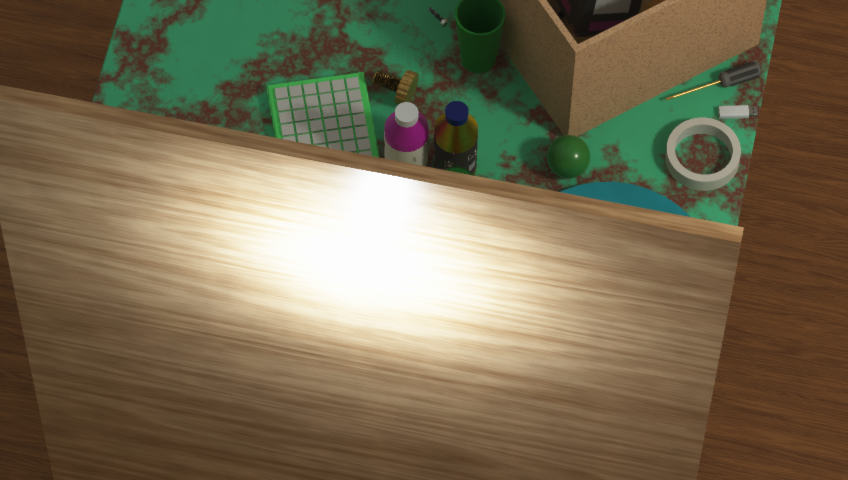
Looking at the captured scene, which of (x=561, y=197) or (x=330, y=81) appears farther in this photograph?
(x=330, y=81)

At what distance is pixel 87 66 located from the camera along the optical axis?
5.480 m

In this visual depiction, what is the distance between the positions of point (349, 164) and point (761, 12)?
0.854 metres

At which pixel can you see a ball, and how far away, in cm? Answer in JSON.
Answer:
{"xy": [568, 156], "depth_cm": 437.9}

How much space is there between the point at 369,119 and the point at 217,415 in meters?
0.439

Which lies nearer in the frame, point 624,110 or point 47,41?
point 624,110

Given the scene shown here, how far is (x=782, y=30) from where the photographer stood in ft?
18.126

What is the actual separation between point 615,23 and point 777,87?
1128 mm

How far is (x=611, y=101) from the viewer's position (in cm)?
442.7

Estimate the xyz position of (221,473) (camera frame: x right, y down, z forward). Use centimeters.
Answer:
(-27.7, 31.9, 463.0)

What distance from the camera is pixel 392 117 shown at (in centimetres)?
434.4

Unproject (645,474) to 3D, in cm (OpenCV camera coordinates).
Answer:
(28.4, 30.1, 434.5)

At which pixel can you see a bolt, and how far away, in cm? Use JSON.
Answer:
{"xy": [398, 85], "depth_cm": 445.5}

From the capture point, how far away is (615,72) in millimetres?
4365

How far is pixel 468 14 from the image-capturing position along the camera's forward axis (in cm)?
445.7

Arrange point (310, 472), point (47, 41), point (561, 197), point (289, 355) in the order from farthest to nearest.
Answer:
point (47, 41)
point (310, 472)
point (289, 355)
point (561, 197)

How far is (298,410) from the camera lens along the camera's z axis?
4.402 meters

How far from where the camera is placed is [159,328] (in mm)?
4279

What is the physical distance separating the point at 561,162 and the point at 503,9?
0.711 ft
